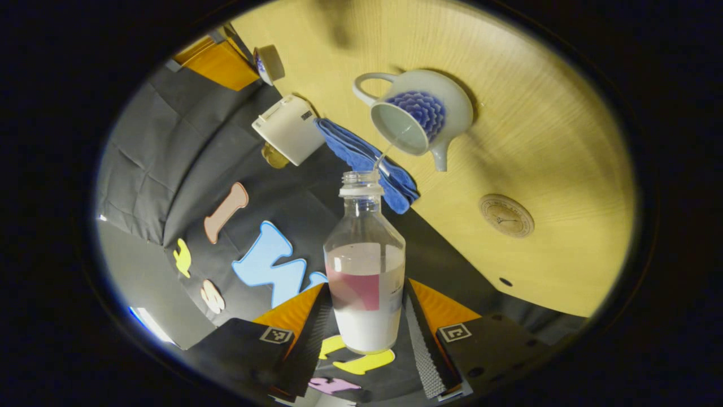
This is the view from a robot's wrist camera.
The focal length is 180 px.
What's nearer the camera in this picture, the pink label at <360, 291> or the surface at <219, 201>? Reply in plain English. Between the pink label at <360, 291> and the surface at <219, 201>, the one closer to the camera is the pink label at <360, 291>.
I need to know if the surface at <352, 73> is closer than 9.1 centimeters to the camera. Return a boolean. false
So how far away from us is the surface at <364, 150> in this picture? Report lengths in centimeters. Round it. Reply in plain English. From where the picture was taken, the surface at <364, 150> is about 41 centimeters away.
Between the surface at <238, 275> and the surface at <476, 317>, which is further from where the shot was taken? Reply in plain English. Looking at the surface at <476, 317> and the surface at <238, 275>, the one further back is the surface at <238, 275>.
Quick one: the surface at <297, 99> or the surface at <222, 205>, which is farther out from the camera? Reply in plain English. Between the surface at <222, 205> and the surface at <297, 99>, the object deeper in the scene is the surface at <222, 205>.
